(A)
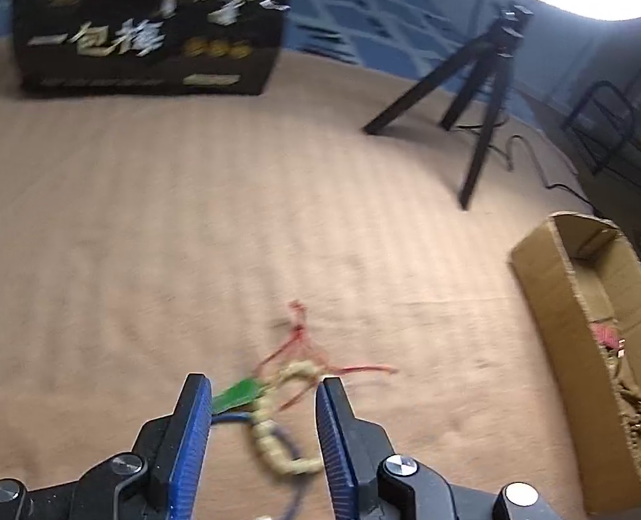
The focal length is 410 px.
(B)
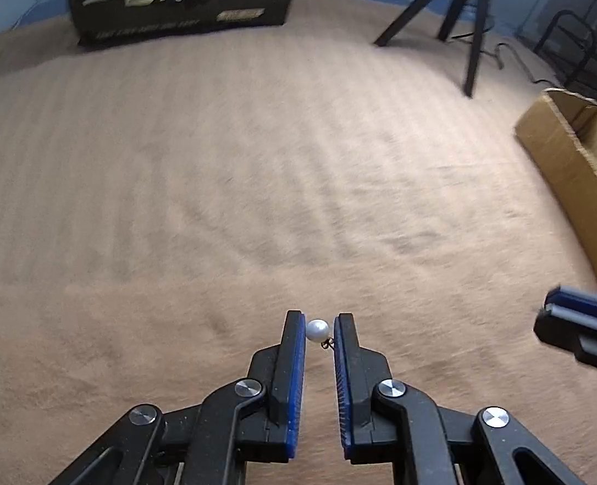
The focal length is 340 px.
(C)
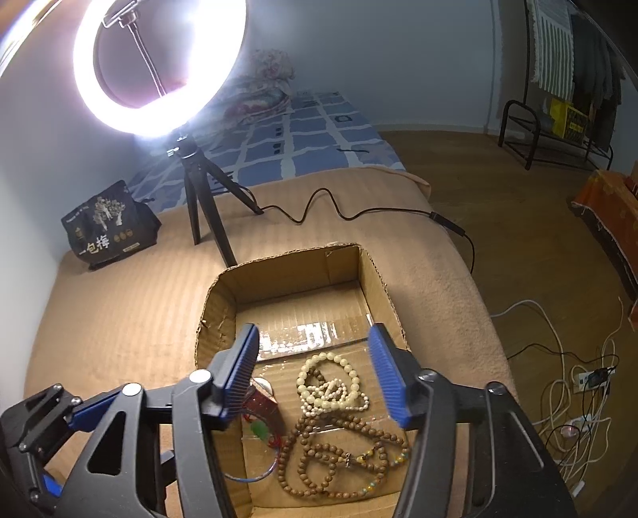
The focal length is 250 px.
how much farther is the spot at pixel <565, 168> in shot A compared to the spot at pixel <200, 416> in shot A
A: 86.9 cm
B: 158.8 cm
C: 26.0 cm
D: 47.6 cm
D
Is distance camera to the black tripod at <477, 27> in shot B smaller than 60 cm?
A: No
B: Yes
B
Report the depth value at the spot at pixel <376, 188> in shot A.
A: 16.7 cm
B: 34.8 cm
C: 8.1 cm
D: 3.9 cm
B
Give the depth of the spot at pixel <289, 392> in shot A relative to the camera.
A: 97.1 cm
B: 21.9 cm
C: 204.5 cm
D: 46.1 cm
B
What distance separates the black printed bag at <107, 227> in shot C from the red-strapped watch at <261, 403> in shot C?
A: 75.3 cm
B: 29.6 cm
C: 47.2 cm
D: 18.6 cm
C
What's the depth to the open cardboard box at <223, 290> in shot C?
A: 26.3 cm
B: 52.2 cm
A
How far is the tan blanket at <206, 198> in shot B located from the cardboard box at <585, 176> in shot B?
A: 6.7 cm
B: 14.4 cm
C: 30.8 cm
C
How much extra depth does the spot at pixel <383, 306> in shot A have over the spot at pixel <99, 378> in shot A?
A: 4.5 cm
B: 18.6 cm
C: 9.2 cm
C
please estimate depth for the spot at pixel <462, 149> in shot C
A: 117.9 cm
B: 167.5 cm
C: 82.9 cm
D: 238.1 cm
A
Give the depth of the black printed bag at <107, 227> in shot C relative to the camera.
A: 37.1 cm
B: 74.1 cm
A
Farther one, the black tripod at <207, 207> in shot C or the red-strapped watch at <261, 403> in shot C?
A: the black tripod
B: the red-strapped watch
A
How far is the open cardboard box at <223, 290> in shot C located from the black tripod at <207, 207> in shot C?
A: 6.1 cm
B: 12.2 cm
B
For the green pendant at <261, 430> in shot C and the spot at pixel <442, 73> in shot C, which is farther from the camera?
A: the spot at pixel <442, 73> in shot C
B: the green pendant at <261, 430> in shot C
A
